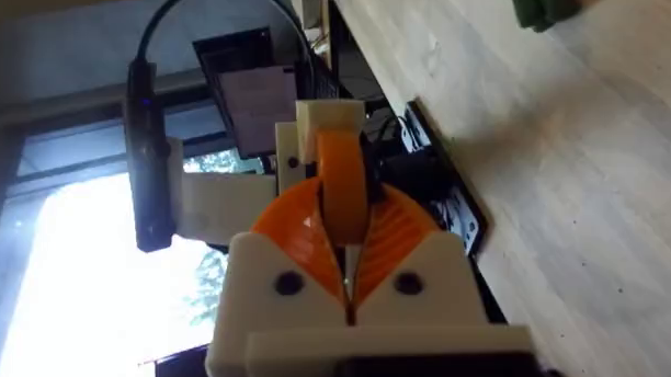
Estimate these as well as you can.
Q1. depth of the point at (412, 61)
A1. Depth: 509 mm.

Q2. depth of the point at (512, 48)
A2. Depth: 313 mm.

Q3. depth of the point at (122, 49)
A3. Depth: 2829 mm.

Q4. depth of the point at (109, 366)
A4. Depth: 2671 mm.

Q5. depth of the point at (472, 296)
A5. Depth: 120 mm.

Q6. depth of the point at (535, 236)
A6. Depth: 334 mm.

